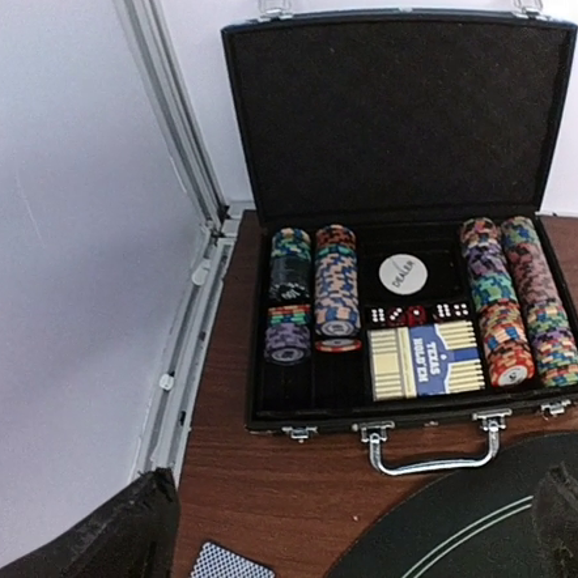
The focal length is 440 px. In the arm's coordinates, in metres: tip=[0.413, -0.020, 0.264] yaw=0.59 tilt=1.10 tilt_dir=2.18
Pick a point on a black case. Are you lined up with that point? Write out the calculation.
Black case: pixel (395, 126)
Where the gripper would land if lowered straight down: (372, 551)
Error right in the image ≈ 0.029 m
Error up in the image ≈ 0.321 m
Image right, in the arm's axes = (cos(yaw), sin(yaw)) = (cos(0.59), sin(0.59)) = (0.831, 0.556)
Image up, in the arm's axes = (-sin(yaw), cos(yaw)) = (-0.556, 0.831)
Move = error right * image right + error up * image up = 0.029 * (0.831, 0.556) + 0.321 * (-0.556, 0.831) = (-0.154, 0.283) m
Target = tip + move = (0.413, -0.020) + (-0.154, 0.283) = (0.259, 0.263) m
Length of the move = sqrt((-0.154)^2 + 0.283^2) = 0.322 m
Lined up (within 0.02 m)? 0.322 >= 0.02, so no
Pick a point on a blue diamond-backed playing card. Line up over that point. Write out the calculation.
Blue diamond-backed playing card: pixel (217, 559)
Where the gripper would land if lowered straight down: (372, 551)
Error right in the image ≈ -0.119 m
Error up in the image ≈ -0.013 m
Image right, in the arm's axes = (cos(yaw), sin(yaw)) = (cos(0.59), sin(0.59)) = (0.831, 0.556)
Image up, in the arm's axes = (-sin(yaw), cos(yaw)) = (-0.556, 0.831)
Move = error right * image right + error up * image up = -0.119 * (0.831, 0.556) + (-0.013) * (-0.556, 0.831) = (-0.092, -0.077) m
Target = tip + move = (0.413, -0.020) + (-0.092, -0.077) = (0.321, -0.097) m
Length of the move = sqrt((-0.092)^2 + (-0.077)^2) = 0.120 m
Lined up already (within 0.02 m)? 0.120 >= 0.02, so no
